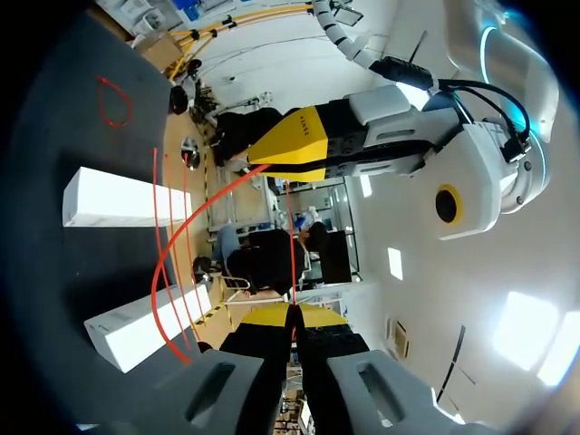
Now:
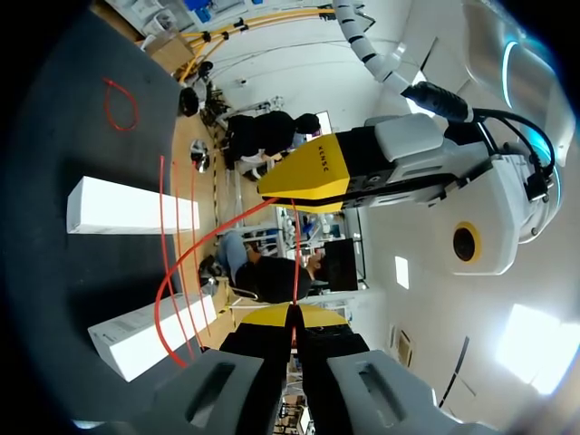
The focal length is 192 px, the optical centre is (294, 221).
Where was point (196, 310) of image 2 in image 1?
[190, 299]
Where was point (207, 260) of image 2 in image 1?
[201, 259]
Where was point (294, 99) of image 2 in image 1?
[282, 94]
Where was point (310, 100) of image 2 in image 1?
[299, 95]
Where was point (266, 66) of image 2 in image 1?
[255, 62]
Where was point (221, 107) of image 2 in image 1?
[210, 104]
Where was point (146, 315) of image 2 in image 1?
[142, 306]
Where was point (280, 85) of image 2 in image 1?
[269, 81]
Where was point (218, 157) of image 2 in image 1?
[209, 154]
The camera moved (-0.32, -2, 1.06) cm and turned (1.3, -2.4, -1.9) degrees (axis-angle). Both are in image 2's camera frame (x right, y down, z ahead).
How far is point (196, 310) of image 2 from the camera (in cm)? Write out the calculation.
In image 1: (190, 299)
Lens distortion: too large to triangulate
Depth ~ 31.9 cm
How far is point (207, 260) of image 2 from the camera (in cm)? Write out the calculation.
In image 1: (201, 259)
Lens distortion: too large to triangulate
Depth ~ 171.2 cm
